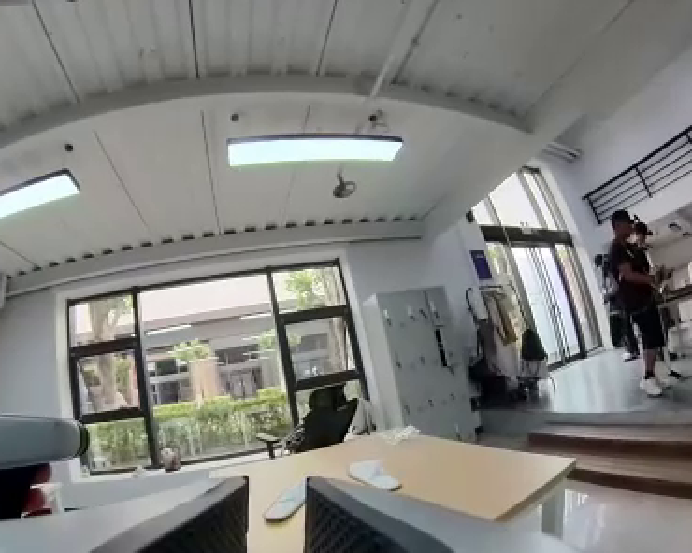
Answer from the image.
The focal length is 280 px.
At what distance from the camera does the surface at <517, 510> appear? Measure in meters. Digits only.
0.45
Compute the norm of the vector from the surface at <517, 510> to the surface at <116, 451>. Measure in meters. Digits only.
3.38
Along the viewing direction, how far away is the surface at <116, 451>? Measure in meters. Digits only.
1.92
What's the range from the camera to the surface at <191, 368>? Measure in meters. Digits only.
2.56
2 m: is the surface at <399, 327> farther than that from the camera? (yes/no)
yes
Please tell me the depth of the surface at <262, 363> as seen from the camera. Measure in meters. Digits only.
2.85
Does the surface at <251, 443> fall at a range of less than 2 m from the camera? (yes/no)
no
